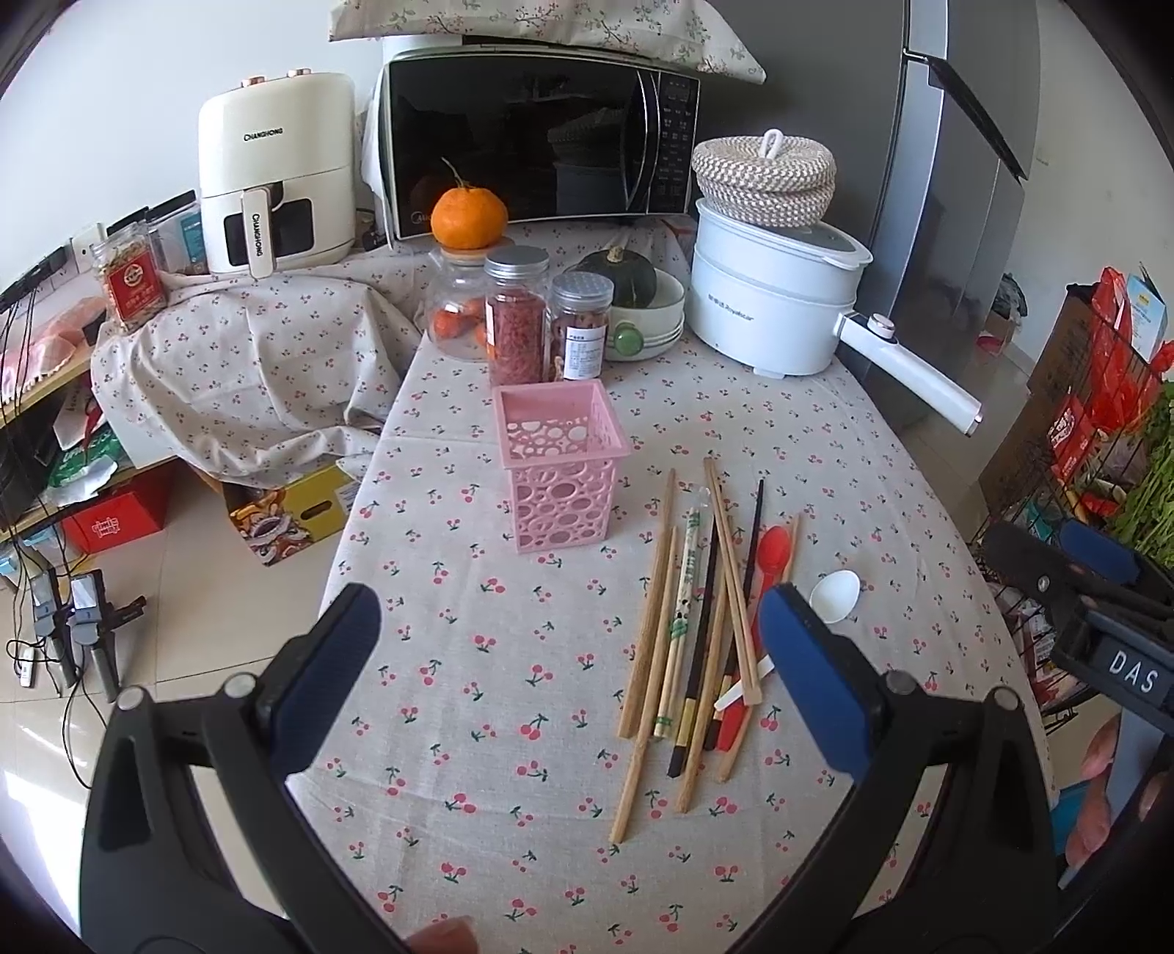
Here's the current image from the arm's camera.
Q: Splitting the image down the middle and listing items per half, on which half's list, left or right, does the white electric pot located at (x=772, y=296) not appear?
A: Left.
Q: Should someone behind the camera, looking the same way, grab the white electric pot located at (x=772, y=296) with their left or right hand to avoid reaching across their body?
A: Right.
